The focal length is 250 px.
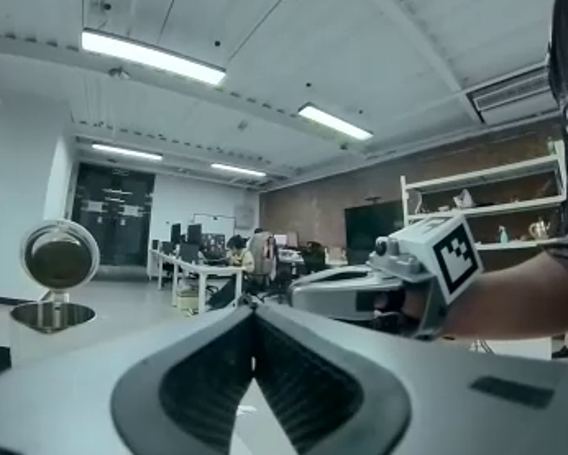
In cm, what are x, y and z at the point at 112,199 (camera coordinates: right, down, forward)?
(-334.8, -45.9, 415.7)

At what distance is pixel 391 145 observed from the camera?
4112 mm

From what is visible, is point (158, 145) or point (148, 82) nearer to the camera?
point (148, 82)

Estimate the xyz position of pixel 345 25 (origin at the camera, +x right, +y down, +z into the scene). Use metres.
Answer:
(0.576, -1.679, 1.672)

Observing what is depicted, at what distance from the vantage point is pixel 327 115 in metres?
2.604

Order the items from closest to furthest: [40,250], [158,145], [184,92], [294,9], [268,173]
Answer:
[40,250] < [294,9] < [184,92] < [158,145] < [268,173]

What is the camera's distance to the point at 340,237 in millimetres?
4785

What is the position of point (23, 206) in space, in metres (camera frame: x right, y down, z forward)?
(-3.272, -0.132, 2.159)

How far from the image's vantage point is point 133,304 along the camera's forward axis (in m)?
3.353

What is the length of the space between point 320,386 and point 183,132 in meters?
4.258

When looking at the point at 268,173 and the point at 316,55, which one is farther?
the point at 268,173

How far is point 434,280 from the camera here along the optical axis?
0.718 ft

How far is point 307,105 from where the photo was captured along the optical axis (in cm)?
242.8

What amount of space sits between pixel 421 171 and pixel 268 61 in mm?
2930

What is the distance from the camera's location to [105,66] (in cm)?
176.3

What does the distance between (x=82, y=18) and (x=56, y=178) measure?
96.12 inches

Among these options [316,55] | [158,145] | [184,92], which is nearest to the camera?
[316,55]

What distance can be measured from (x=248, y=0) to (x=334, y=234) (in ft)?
13.591

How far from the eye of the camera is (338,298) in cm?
23.4

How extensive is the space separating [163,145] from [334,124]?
119.41 inches

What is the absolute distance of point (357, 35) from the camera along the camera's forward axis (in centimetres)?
177.9

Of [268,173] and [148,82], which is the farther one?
[268,173]

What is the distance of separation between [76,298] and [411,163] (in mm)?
5734
